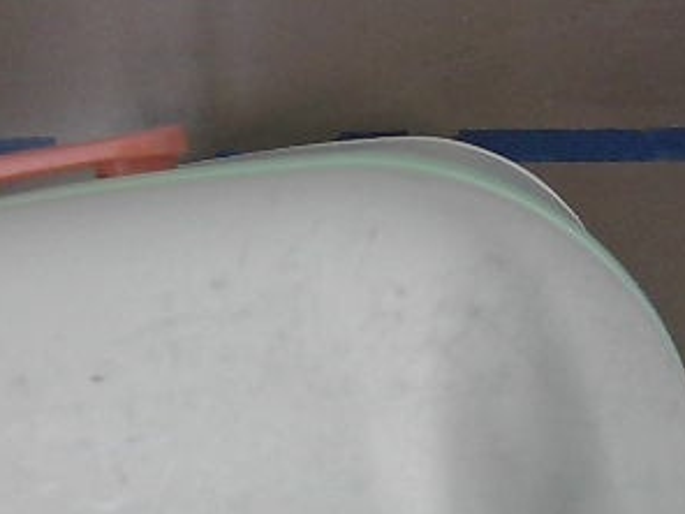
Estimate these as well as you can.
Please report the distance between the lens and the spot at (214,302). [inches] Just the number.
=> 6.2
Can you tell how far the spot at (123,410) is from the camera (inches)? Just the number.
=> 6.3
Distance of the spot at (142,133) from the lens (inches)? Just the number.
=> 13.4
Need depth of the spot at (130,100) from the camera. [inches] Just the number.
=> 13.5
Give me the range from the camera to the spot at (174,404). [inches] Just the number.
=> 6.2
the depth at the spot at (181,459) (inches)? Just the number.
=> 6.2
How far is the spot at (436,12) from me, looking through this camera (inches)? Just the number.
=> 12.7
